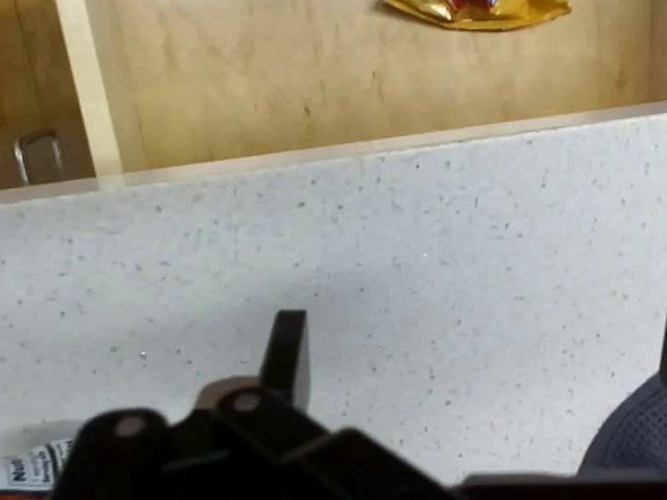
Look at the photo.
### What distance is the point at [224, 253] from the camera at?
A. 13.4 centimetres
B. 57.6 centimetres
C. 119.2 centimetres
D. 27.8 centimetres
D

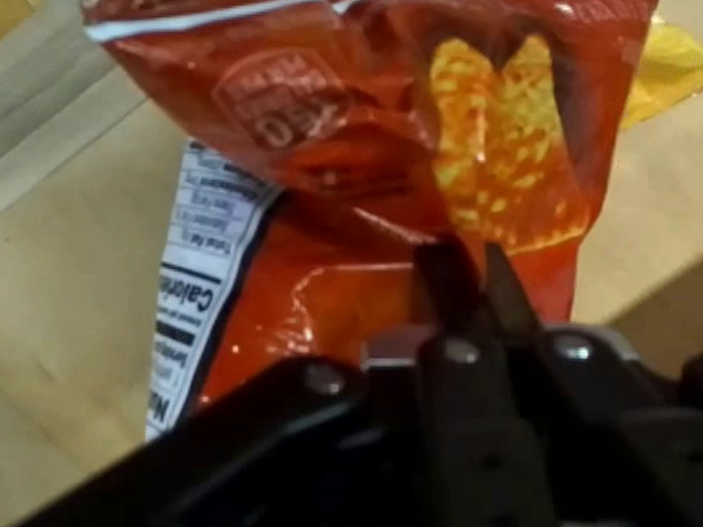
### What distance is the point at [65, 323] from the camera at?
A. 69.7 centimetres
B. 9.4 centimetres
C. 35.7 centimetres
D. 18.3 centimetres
C

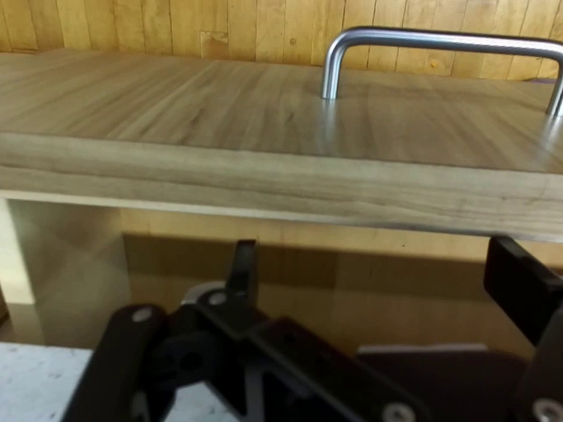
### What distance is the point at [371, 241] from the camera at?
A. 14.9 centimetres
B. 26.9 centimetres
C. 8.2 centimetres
B

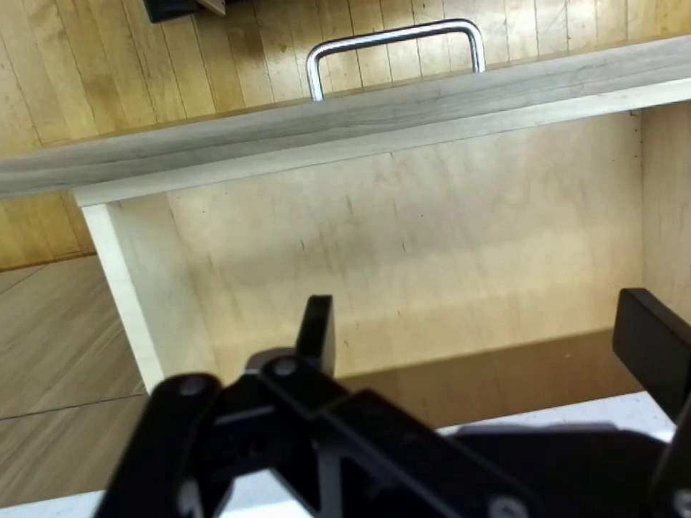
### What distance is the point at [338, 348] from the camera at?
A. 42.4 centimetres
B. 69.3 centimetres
A

